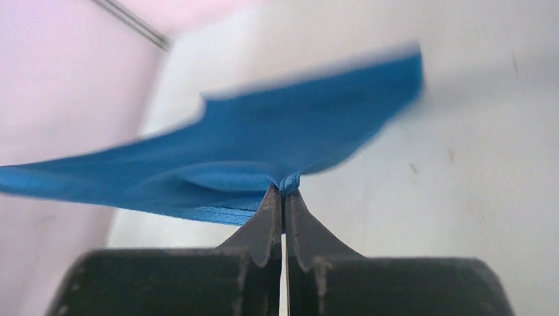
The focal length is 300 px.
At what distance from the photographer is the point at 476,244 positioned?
33.2 cm

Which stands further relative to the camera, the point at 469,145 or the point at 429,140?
the point at 429,140

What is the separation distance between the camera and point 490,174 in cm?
34.7

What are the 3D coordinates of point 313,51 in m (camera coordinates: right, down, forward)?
(0.067, -0.211, 0.584)

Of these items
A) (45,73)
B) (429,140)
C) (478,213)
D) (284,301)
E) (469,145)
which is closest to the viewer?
(284,301)

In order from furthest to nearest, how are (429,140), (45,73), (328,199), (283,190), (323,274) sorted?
(45,73), (328,199), (429,140), (283,190), (323,274)

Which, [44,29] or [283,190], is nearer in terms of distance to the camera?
[283,190]

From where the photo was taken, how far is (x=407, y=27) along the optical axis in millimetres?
479

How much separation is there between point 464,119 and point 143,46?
3.095 feet

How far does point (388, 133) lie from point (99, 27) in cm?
86.3

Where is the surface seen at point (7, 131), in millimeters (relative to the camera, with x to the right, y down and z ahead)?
(-623, -62, 690)

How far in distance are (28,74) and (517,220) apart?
3.260 feet

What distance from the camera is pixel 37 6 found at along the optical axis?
0.741 m

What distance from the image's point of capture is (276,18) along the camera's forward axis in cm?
68.7

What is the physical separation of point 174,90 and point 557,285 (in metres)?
0.860

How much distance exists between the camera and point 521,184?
1.071ft

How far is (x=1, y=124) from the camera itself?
26.84 inches

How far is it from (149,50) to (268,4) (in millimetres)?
470

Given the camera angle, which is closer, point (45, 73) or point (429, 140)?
point (429, 140)

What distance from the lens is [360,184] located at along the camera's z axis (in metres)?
0.437

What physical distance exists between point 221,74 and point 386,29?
0.402 m

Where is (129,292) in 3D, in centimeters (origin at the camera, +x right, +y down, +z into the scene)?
(-1.5, 1.4, 3.1)

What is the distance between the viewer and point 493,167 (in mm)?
347
